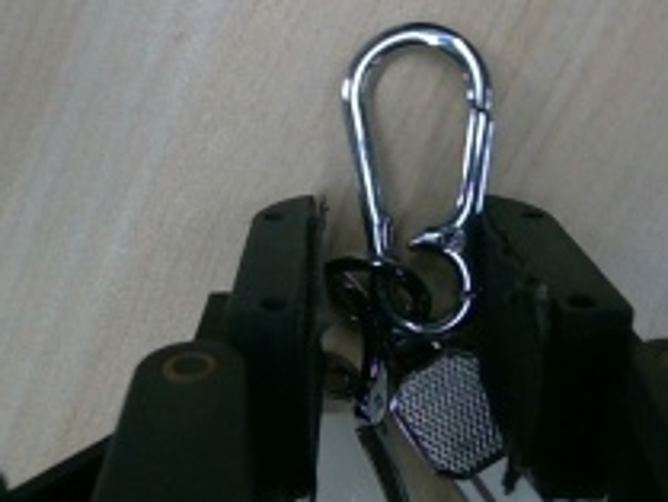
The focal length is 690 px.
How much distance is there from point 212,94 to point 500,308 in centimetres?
5.7

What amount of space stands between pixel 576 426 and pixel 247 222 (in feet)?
0.20

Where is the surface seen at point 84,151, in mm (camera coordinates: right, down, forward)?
(-41, -16, 113)

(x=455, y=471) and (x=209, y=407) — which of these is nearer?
(x=209, y=407)

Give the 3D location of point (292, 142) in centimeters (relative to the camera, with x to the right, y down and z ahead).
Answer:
(-0.7, -1.7, 10.9)

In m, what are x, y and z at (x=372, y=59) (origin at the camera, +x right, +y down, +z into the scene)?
(0.006, -0.029, 0.103)

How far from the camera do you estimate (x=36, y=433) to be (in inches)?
4.91

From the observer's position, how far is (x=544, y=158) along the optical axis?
0.344 ft

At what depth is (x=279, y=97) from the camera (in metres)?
0.11

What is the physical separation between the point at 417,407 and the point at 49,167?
0.07m

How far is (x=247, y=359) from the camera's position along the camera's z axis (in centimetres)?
7.0

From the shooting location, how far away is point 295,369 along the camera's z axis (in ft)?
0.23

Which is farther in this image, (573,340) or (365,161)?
(365,161)

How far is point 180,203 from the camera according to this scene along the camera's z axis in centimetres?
11.3

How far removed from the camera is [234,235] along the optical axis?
4.44 inches

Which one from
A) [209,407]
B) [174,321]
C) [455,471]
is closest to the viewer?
[209,407]

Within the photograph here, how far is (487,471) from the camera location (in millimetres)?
100

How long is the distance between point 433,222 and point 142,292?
0.05m

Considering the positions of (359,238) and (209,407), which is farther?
(359,238)

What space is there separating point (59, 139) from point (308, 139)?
0.04 metres

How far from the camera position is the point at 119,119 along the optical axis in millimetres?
111

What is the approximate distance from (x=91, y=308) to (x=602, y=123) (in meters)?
0.09

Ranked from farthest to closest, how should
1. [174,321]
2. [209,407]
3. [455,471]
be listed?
[174,321] > [455,471] > [209,407]
